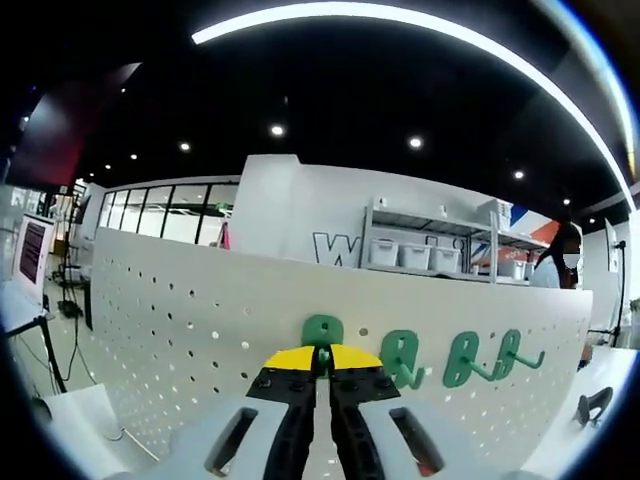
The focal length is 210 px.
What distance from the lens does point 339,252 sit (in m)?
2.551

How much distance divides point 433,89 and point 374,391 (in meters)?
2.432

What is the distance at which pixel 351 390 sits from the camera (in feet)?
0.207

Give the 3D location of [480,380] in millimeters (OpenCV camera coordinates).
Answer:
(122, 104, 105)

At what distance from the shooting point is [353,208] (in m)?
2.615

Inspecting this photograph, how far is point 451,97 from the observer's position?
1.483 meters

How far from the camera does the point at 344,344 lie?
0.397 feet

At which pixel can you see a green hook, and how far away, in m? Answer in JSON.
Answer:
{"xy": [322, 333], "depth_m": 0.123}

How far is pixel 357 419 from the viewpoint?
0.153ft

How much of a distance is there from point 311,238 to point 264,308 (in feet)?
8.111

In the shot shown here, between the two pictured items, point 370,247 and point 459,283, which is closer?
point 459,283

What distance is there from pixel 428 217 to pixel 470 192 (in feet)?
4.401

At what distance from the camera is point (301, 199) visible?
105.22 inches

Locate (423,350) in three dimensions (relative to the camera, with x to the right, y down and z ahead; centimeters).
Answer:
(6.5, 6.8, 11.5)

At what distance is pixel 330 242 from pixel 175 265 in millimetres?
2443

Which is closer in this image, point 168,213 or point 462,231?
point 462,231

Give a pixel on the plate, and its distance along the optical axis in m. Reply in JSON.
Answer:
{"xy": [180, 310], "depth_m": 0.136}

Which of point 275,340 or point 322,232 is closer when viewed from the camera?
point 275,340

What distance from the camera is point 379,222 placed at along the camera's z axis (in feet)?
7.805
